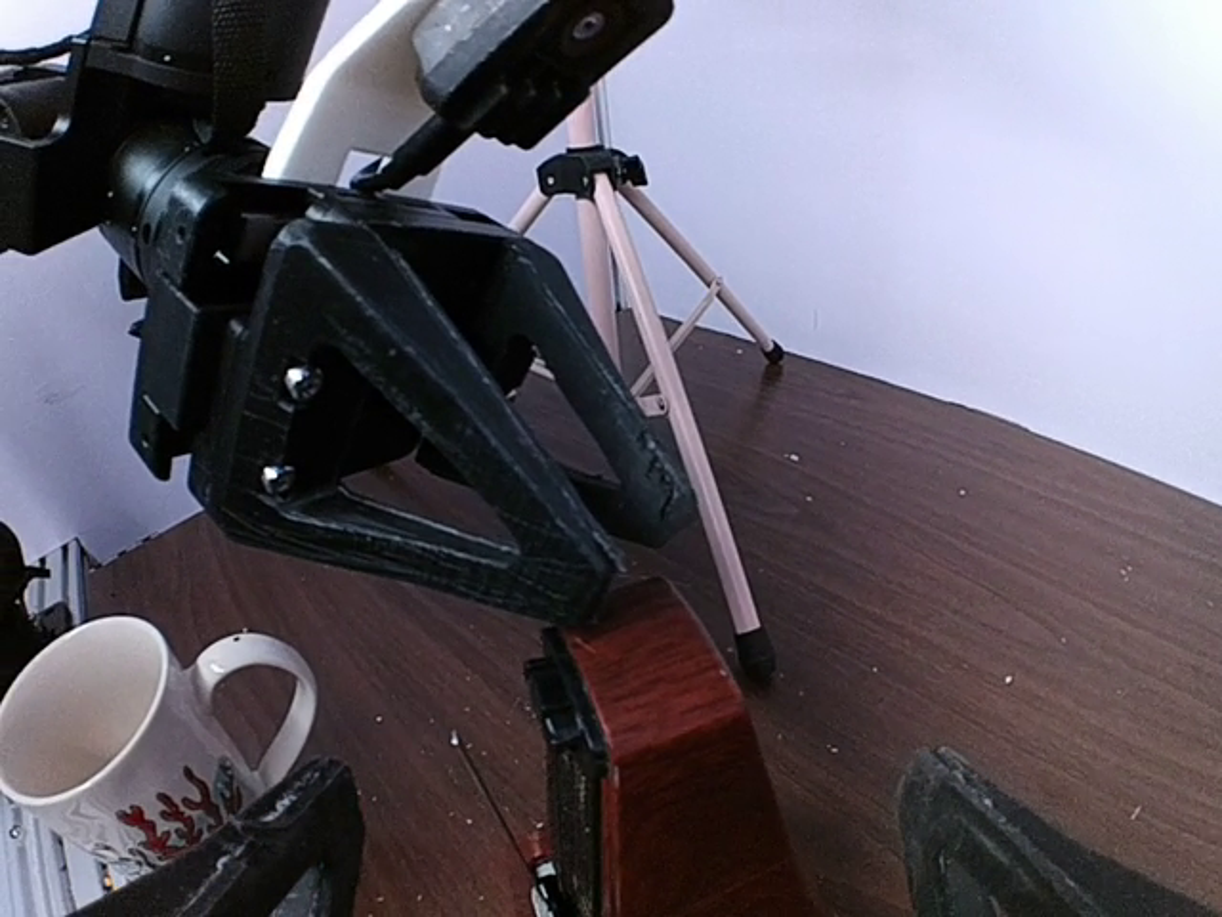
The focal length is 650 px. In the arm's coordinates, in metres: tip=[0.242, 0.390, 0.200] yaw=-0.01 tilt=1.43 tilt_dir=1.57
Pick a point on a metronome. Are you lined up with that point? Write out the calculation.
Metronome: at (678, 765)
Where the gripper would land if it went straight down: (638, 838)
Error right in the image ≈ 0.008 m
Error up in the image ≈ 0.008 m
Image right, in the arm's axes = (cos(yaw), sin(yaw)) = (cos(-0.01), sin(-0.01)) = (1.000, -0.010)
Image up, in the arm's axes = (-sin(yaw), cos(yaw)) = (0.010, 1.000)
Move = error right · image right + error up · image up = 0.008 · (1.000, -0.010) + 0.008 · (0.010, 1.000) = (0.008, 0.008) m
Goal = tip + move = (0.242, 0.390) + (0.008, 0.008) = (0.250, 0.398) m
Length of the move = √(0.008² + 0.008²) = 0.011 m
Lined up (within 0.02 m)? 0.011 < 0.02, so yes
